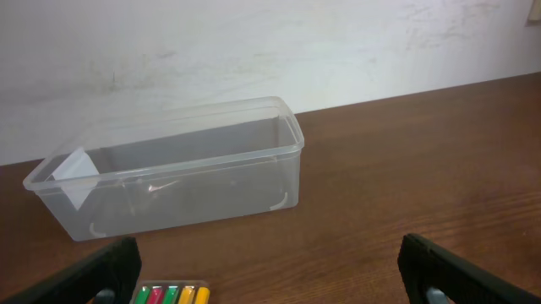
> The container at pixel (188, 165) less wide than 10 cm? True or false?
False.
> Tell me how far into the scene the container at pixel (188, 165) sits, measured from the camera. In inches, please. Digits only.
11.7
